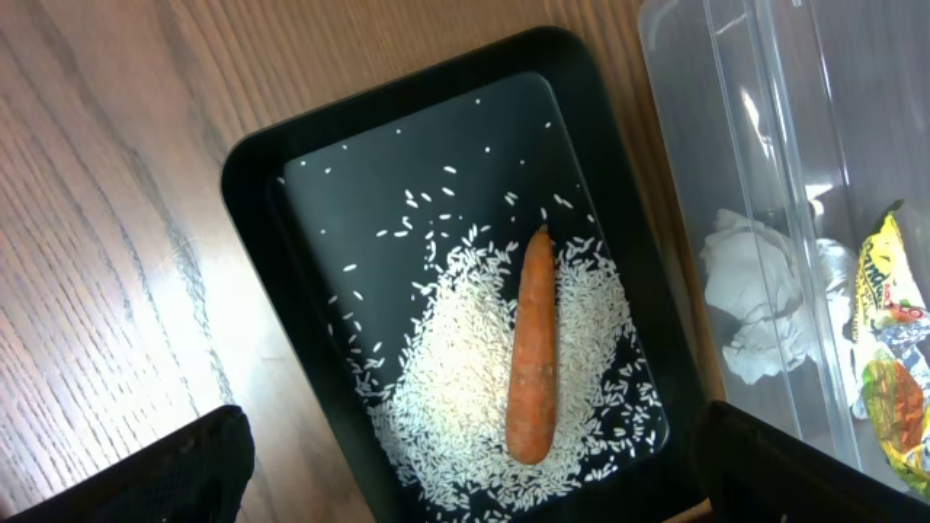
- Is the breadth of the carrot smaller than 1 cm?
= no
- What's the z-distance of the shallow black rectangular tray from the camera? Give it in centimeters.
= 26.6
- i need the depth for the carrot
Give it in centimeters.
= 25.6
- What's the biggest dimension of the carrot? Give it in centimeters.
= 13.2
